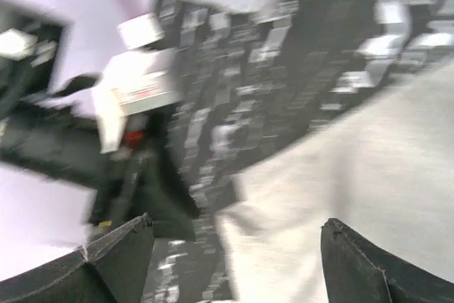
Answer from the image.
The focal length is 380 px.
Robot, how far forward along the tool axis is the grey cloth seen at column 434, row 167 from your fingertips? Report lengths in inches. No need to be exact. 4
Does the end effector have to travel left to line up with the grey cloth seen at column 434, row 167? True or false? false
